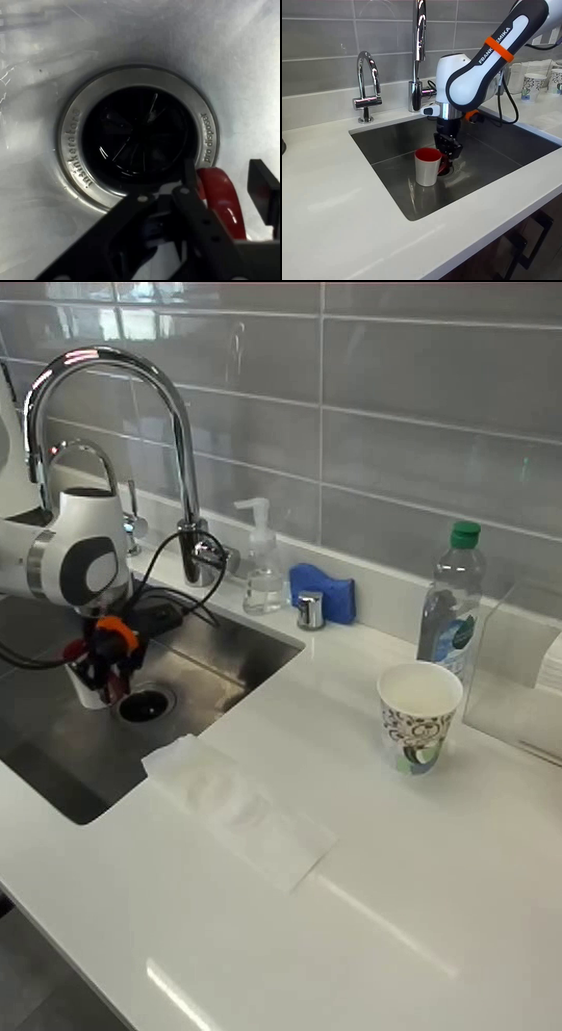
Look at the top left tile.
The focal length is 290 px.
Between the drain seen at x=138, y=74 and the red handle seen at x=223, y=198, which is further from where the shot was taken?
I'd go with the drain.
Which is further off, the point at x=145, y=18 or the point at x=41, y=175?
The point at x=41, y=175 is the more distant one.
How far does the point at x=256, y=225 lie from the point of view of this shot (inches)?
That's 9 inches.
Given the point at x=115, y=71 and the point at x=38, y=201, return the one farther from the camera.
That would be the point at x=38, y=201.
How far are the drain seen at x=138, y=74 and the red handle seen at x=223, y=198 from each other (inches)?
Roughly 4 inches in a straight line.
How far away from the viewer does the point at x=239, y=86 sit (inches)?
Approximately 8 inches.
what is distance of the point at x=7, y=121 to the camera
Report lengths in inches.
Estimated at 8 inches.
